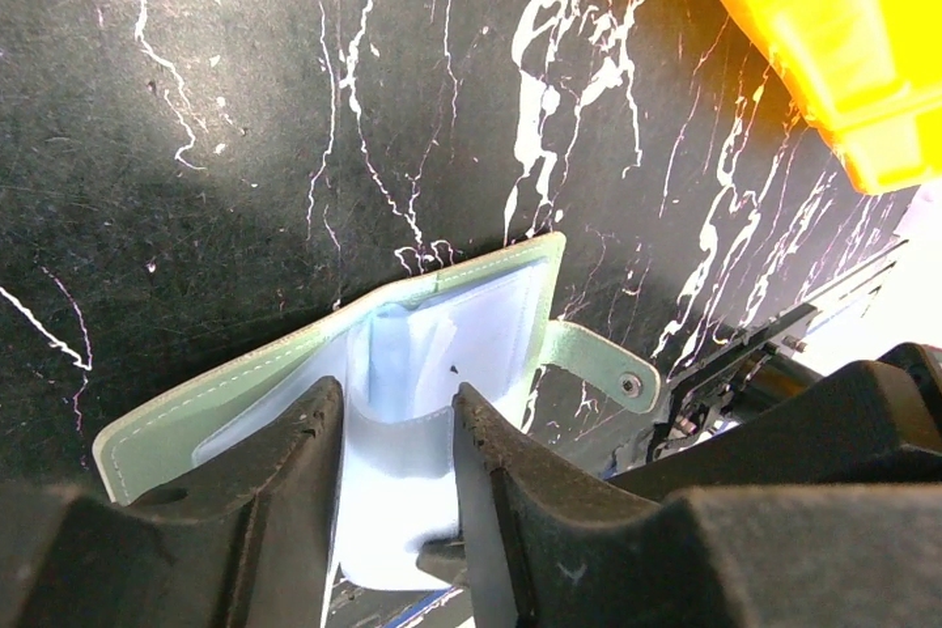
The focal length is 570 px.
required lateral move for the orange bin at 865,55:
right
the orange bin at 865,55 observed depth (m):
0.185
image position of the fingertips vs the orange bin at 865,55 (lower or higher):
lower
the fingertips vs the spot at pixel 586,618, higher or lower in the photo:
higher
